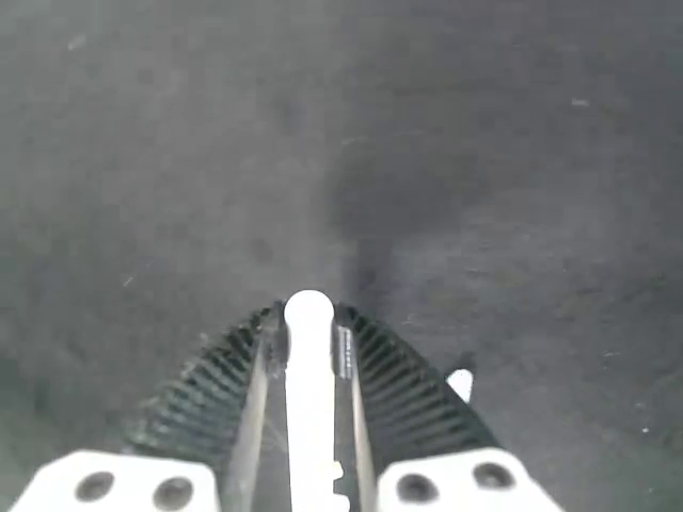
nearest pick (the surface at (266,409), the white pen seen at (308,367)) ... the white pen seen at (308,367)
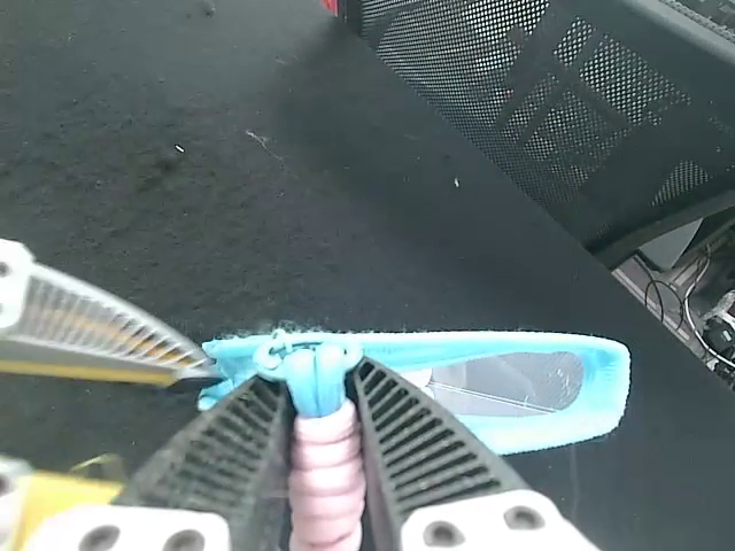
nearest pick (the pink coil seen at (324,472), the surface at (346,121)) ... the pink coil seen at (324,472)
